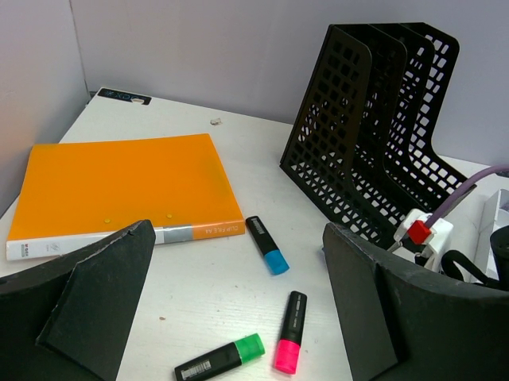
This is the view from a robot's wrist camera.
On the horizontal interval spanning the centers of the orange folder at column 83, row 190 and the pink highlighter at column 289, row 347, which end, right or left, is the pink highlighter at column 289, row 347 at?
Right
If this photo were flipped top-to-bottom, would the orange folder at column 83, row 190 appear to the right or left of the marker at column 267, row 246?
Left
If this photo were turned upside down, which would then appear higher in it: the pink highlighter at column 289, row 347 or the marker at column 267, row 246?
The pink highlighter
